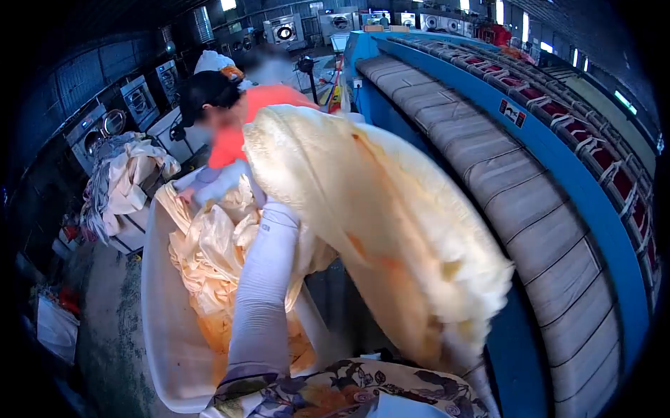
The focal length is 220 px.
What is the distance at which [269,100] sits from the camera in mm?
681

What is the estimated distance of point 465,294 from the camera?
0.320 meters

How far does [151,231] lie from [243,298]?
105.3 cm

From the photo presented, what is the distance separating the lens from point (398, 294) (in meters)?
0.333

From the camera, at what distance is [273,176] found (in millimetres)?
274

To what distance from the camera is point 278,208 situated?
330 mm

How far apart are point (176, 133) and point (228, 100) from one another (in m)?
0.235

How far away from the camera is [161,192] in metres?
1.019

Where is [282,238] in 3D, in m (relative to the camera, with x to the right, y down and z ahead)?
(-0.079, 0.044, 0.319)

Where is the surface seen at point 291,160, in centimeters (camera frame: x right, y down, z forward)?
(-5.5, -6.0, 26.2)

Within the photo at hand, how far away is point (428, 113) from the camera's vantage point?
36.41 inches

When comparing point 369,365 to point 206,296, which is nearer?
point 369,365

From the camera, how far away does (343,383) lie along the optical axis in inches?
8.13

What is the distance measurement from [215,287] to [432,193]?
103.1 centimetres

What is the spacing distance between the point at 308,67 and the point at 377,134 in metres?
1.821

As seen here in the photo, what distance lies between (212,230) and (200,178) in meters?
0.291

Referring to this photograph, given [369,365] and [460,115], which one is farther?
[460,115]

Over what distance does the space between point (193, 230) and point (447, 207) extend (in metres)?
1.165

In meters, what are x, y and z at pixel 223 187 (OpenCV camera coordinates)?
(-0.660, -0.126, 1.166)

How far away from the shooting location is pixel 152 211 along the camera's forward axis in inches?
37.22
